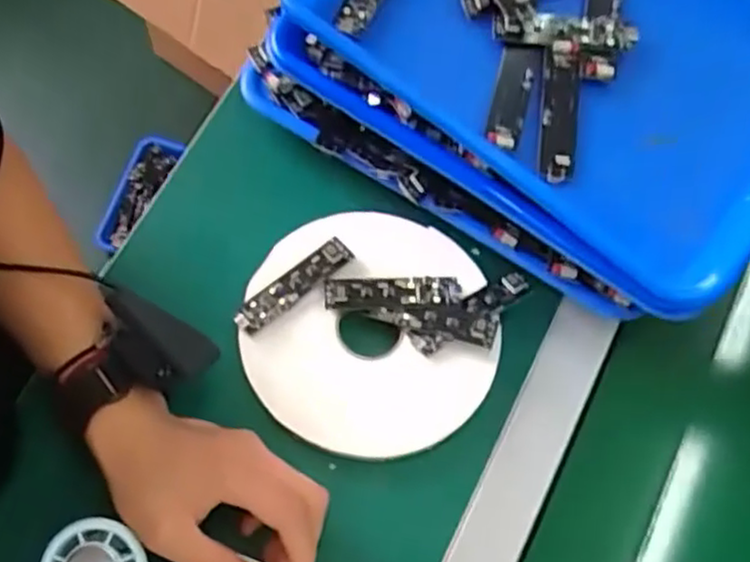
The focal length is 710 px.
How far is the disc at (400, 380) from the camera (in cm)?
48.0
